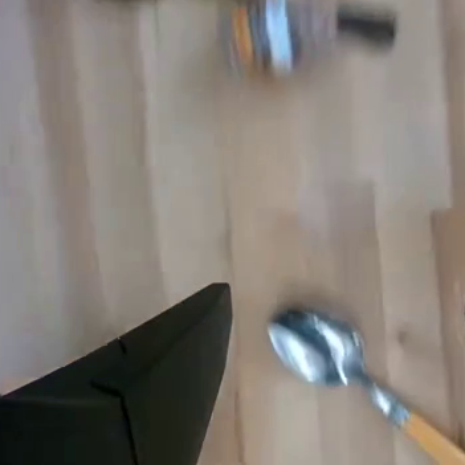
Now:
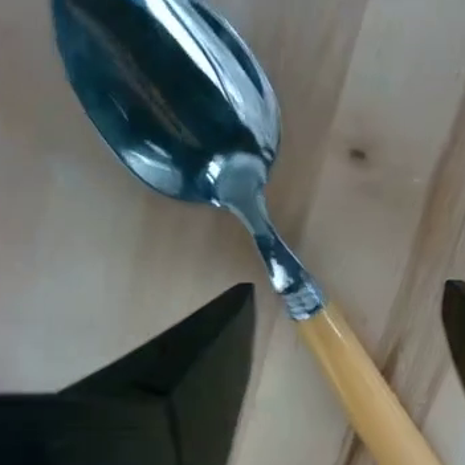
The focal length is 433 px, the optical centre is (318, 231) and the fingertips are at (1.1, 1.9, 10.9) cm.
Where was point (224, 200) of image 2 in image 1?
[348, 376]
